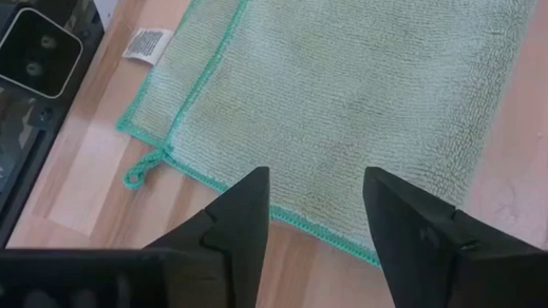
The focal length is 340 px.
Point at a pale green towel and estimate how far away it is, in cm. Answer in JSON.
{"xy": [352, 61], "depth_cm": 19.0}
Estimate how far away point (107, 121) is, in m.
0.215
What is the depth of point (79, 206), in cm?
20.1
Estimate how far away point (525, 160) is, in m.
0.155
